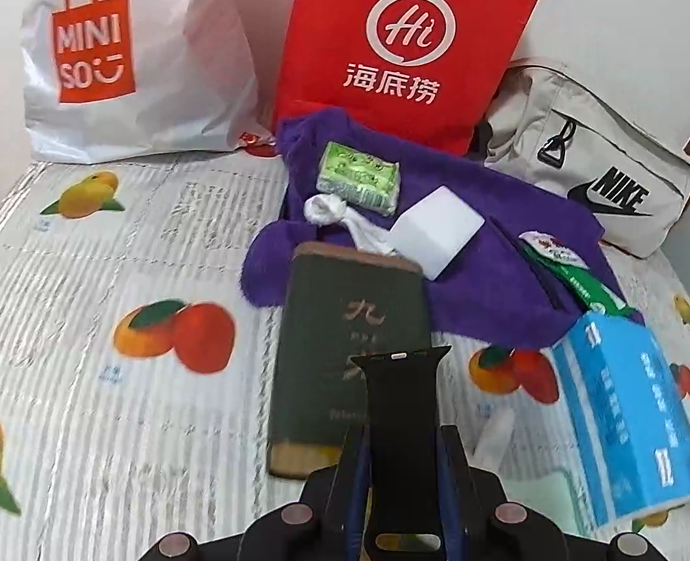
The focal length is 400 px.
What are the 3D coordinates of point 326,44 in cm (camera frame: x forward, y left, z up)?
(34.7, 2.5, 23.3)

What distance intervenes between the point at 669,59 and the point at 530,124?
0.345 m

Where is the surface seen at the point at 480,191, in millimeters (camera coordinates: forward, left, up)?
(427, -148, 103)

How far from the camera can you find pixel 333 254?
22.8 centimetres

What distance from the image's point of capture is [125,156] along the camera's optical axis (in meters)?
0.336

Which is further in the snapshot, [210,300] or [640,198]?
[640,198]

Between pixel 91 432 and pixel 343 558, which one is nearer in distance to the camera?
pixel 343 558

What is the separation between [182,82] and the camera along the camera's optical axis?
0.289 m

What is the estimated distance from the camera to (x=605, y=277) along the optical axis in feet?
1.163

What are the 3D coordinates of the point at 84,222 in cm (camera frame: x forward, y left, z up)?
(28.7, 22.1, 5.5)

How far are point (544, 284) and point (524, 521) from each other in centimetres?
31.5

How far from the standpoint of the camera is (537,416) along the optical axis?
0.257m

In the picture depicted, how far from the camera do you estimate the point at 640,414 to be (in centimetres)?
20.4

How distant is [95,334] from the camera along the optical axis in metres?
0.227

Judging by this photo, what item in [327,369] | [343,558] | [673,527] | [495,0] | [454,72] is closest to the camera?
[343,558]

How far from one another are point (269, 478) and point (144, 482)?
7.1 cm

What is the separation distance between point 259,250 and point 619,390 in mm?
259

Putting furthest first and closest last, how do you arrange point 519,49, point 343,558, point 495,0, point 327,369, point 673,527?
1. point 519,49
2. point 495,0
3. point 673,527
4. point 327,369
5. point 343,558

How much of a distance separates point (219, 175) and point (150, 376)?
208 mm

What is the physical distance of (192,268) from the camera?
0.919ft

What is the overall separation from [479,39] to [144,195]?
1.143ft

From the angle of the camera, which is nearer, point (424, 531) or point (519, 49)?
point (424, 531)

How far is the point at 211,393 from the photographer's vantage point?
221 millimetres
